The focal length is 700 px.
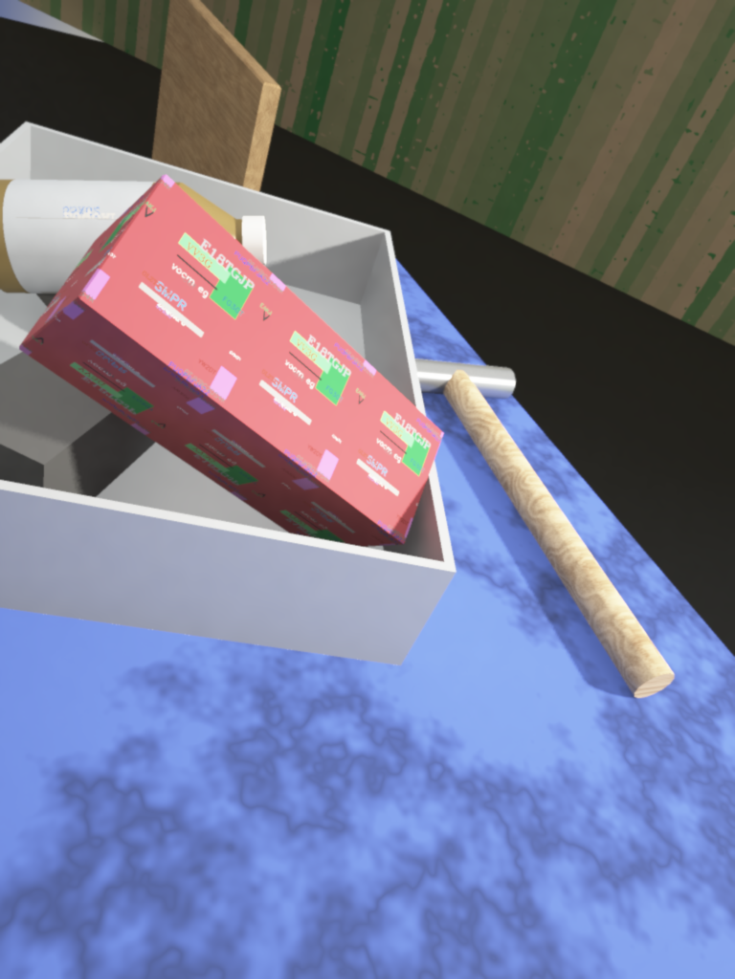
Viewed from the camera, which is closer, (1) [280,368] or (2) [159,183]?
(2) [159,183]

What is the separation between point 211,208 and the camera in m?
0.442

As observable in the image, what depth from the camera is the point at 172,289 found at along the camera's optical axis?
279mm

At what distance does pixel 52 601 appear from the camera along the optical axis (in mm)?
319

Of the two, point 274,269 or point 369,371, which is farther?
point 274,269

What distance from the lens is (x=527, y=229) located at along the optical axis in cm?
372.3

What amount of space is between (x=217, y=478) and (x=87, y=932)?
0.198 m

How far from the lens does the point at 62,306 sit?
10.73 inches

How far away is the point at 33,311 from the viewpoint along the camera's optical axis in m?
0.490

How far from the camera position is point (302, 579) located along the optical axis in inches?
12.50

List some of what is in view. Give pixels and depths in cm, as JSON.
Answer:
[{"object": "box", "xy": [236, 376], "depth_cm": 29.5}]

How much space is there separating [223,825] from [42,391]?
8.72 inches

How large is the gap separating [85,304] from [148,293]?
2.6 cm

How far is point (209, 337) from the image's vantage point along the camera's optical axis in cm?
28.8

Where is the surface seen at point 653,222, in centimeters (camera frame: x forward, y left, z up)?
(347.4, -141.2, 132.2)

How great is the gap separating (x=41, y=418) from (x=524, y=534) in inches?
12.13

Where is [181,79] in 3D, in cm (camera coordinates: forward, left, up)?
(187.9, 49.8, 109.6)

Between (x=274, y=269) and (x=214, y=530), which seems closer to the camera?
(x=214, y=530)
